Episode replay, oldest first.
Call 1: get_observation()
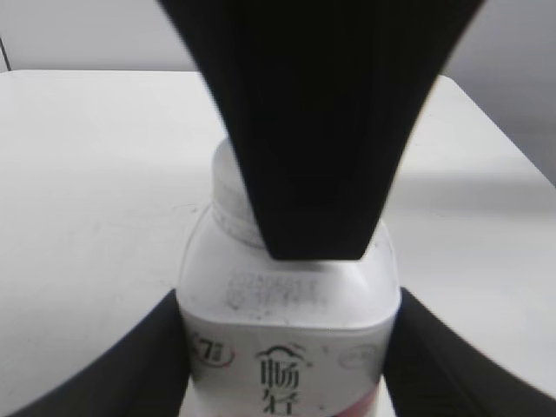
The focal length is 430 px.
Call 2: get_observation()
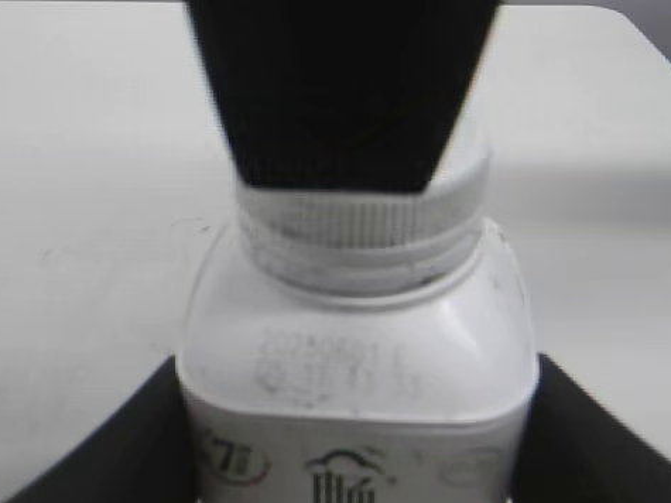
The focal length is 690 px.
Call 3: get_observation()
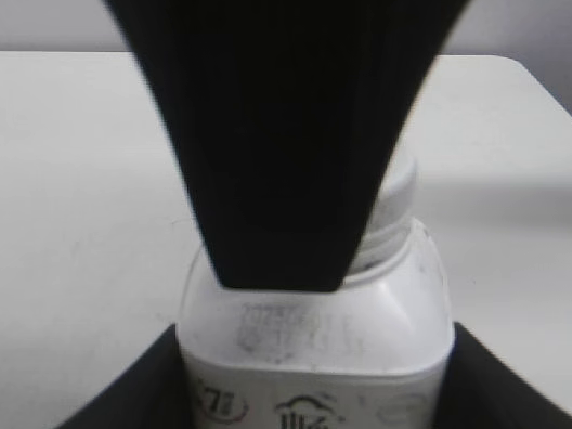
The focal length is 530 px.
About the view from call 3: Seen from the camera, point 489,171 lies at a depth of 0.347 m.
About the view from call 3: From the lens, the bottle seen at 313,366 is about 0.096 m away.
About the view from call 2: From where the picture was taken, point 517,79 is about 0.428 m away.
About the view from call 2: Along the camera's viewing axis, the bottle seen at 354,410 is 0.098 m out.
